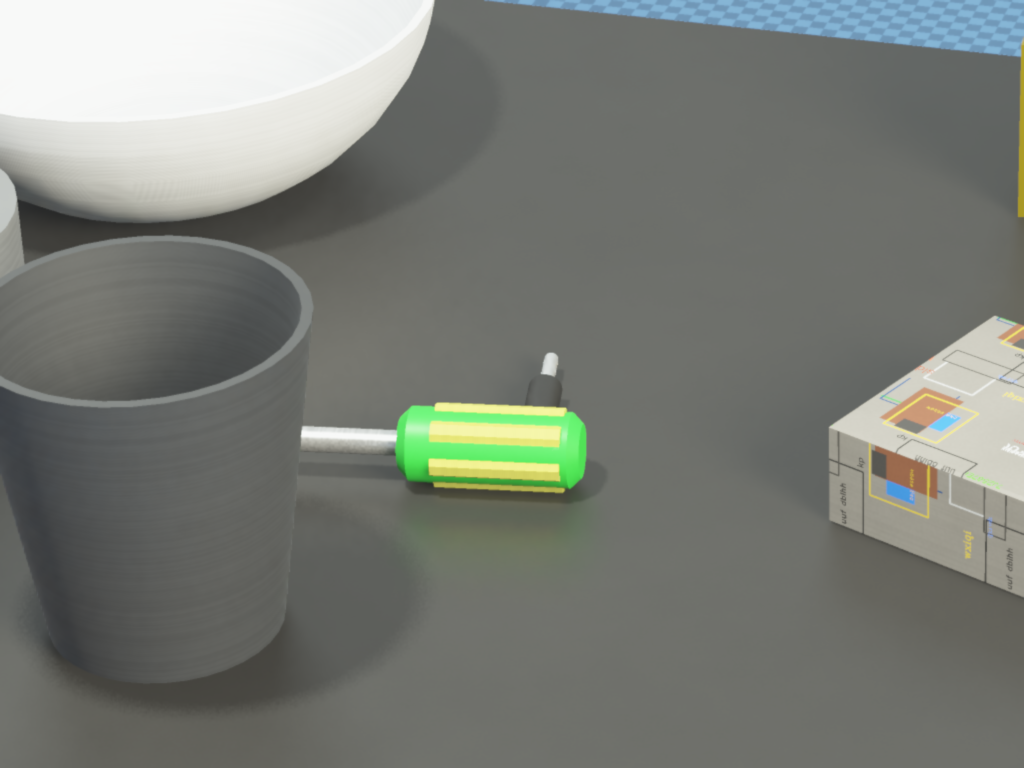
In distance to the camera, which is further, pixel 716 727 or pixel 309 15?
pixel 309 15

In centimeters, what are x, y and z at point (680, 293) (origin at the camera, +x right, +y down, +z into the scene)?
(5.1, -2.7, 124.3)

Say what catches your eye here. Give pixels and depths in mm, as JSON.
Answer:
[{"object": "cup", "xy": [155, 480], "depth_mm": 1030}]

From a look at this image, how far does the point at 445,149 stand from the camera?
4.375ft

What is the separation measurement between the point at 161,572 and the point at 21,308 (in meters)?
0.084

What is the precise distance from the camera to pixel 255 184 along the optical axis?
126.1 cm

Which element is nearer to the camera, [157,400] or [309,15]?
[157,400]

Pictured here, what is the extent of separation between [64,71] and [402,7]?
0.394 ft

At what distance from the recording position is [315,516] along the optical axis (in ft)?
3.742

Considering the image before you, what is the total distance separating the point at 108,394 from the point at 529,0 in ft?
6.064

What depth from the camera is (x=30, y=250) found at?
1.285 metres

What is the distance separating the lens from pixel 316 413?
1.190 meters

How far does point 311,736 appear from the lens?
1.048 m

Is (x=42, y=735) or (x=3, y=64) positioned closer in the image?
(x=42, y=735)

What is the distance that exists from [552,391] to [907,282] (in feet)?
0.427

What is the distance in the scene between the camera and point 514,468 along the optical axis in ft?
3.725

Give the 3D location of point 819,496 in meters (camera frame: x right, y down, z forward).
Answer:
(0.085, 0.031, 1.138)

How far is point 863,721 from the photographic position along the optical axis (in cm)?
104.3
